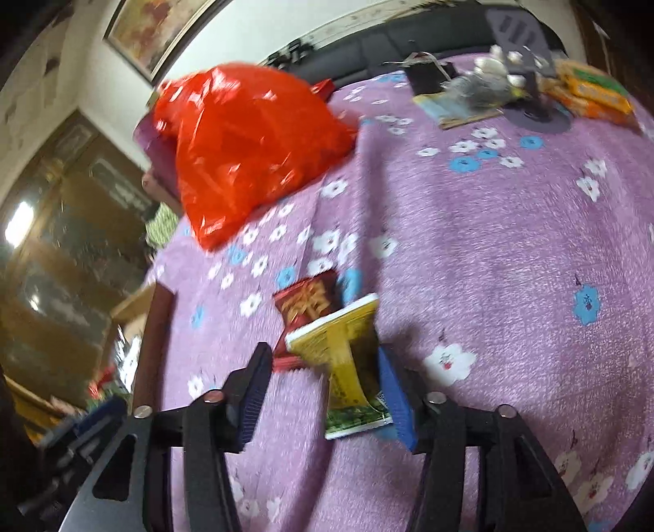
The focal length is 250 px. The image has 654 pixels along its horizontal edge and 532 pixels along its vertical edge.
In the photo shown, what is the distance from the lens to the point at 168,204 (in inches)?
48.25

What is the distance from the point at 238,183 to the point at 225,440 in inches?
10.19

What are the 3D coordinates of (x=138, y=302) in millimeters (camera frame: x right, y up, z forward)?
(-308, -33, 335)

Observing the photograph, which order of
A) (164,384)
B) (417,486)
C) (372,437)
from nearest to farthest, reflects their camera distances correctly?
(417,486) < (372,437) < (164,384)

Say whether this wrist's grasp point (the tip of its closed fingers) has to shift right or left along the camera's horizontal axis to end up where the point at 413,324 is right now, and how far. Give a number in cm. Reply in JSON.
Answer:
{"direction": "right", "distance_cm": 5.0}

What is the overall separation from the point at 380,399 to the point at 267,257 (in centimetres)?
17.1

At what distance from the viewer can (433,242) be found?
151 mm

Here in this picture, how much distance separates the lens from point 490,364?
99mm

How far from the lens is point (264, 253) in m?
0.24

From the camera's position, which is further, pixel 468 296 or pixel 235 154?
pixel 235 154

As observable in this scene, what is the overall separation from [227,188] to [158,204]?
11.063 ft

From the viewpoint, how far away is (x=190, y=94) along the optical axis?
0.641 ft

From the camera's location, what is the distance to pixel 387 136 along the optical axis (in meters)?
0.23

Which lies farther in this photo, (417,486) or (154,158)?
(154,158)

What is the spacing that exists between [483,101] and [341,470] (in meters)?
0.35

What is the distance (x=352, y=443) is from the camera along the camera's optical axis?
0.379 feet

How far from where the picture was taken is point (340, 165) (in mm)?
250

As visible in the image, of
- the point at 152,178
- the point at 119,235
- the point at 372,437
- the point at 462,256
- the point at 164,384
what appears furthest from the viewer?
the point at 119,235

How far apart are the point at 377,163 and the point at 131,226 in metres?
3.39

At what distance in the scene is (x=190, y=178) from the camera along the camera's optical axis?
0.25m

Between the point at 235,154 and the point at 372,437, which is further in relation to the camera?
the point at 235,154

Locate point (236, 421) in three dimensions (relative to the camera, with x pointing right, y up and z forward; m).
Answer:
(-0.028, -0.045, 0.069)

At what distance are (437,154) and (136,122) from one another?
3.15 metres

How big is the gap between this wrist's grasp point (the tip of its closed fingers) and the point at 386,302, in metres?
0.05

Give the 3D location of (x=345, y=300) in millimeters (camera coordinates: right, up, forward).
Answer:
(13, -11, 150)

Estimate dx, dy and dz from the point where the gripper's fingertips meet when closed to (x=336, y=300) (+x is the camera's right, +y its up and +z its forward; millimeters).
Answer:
(7, 26, 22)

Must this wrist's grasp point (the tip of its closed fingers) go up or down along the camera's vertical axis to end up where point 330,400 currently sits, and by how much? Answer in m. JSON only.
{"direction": "down", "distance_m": 0.025}
